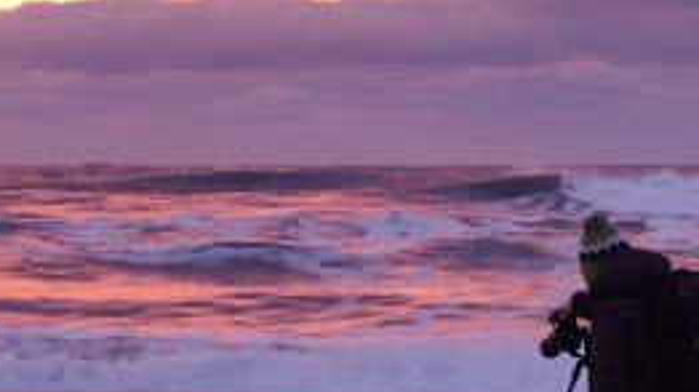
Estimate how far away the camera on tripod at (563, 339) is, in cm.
682.0
